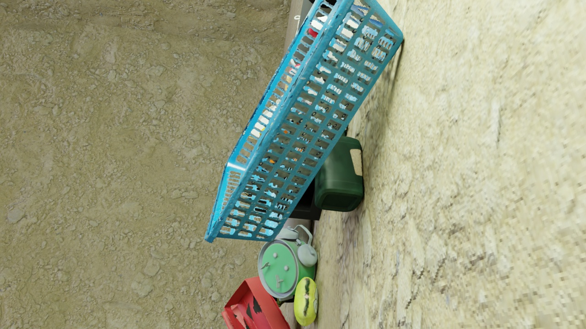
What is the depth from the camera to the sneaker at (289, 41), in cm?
72.8
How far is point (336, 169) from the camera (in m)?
0.572
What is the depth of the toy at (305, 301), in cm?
82.2
